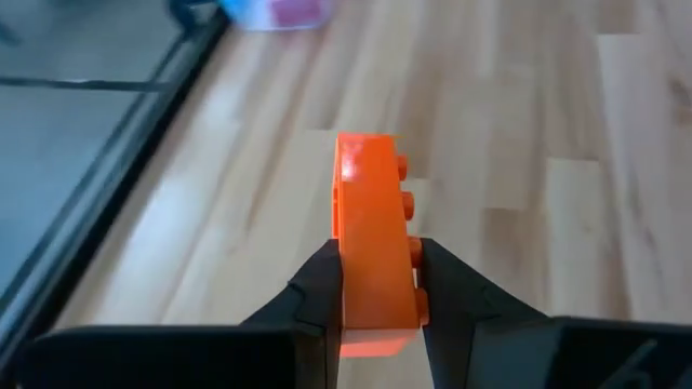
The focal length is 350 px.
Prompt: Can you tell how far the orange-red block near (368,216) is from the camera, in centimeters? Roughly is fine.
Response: 10 cm

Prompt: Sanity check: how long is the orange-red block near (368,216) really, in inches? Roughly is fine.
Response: 3 in

